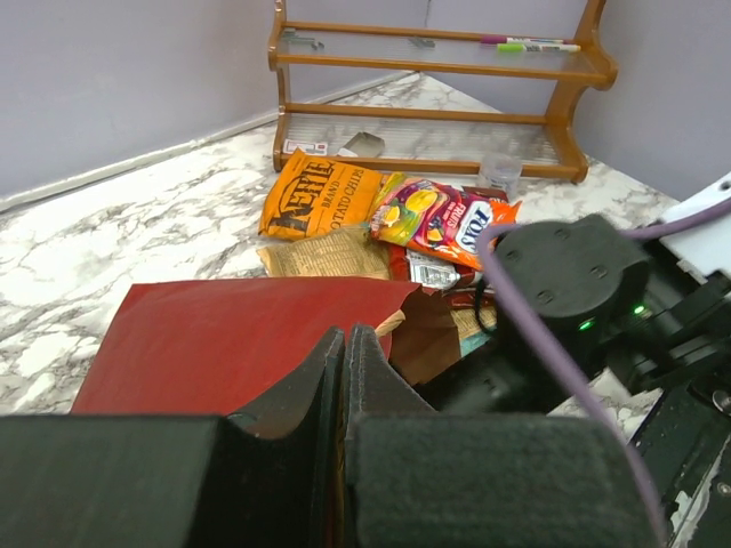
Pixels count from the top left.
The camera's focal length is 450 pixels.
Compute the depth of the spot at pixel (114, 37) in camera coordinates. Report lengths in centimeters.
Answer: Depth: 58.6 centimeters.
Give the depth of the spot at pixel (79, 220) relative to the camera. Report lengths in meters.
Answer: Its depth is about 0.584 meters.
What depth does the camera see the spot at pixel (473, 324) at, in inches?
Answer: It's 19.2 inches away.
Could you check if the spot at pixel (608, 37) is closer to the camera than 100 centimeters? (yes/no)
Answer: Yes.
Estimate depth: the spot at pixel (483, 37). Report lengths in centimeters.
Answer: It's about 70.2 centimeters away.
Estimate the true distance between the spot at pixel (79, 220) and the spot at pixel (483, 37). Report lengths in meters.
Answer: roughly 0.651 meters
